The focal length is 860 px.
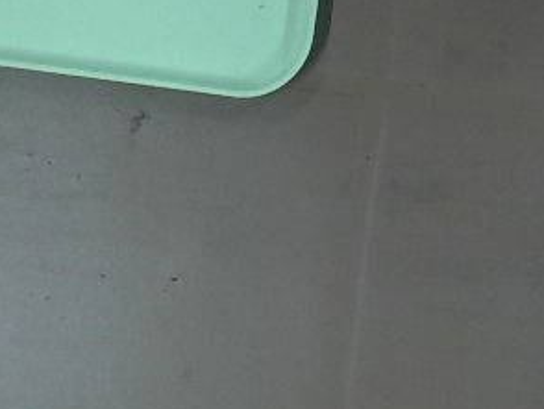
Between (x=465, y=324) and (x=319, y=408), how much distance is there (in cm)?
8.9

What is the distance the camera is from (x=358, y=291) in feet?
1.449

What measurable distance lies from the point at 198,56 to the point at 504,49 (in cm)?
15.0

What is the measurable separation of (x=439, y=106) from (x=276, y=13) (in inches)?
3.61

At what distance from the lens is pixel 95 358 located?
0.452 m

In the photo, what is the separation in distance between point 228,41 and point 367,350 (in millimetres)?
171

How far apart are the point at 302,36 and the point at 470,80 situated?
8.6cm

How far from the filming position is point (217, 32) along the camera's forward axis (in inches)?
16.99

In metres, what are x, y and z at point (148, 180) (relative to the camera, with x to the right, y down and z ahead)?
(-0.062, -0.012, 0.441)

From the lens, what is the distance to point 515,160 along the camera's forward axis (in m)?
0.431

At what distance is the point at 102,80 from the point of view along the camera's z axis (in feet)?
1.434

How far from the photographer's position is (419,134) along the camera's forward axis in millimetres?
433

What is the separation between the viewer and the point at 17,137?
442 millimetres

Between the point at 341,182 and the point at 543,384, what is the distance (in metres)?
0.152

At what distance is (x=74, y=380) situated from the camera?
1.488ft

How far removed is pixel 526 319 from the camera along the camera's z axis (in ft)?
1.440

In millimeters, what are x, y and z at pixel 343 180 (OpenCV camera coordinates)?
(36, -12, 437)

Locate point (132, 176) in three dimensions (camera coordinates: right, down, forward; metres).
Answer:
(-0.070, -0.014, 0.441)
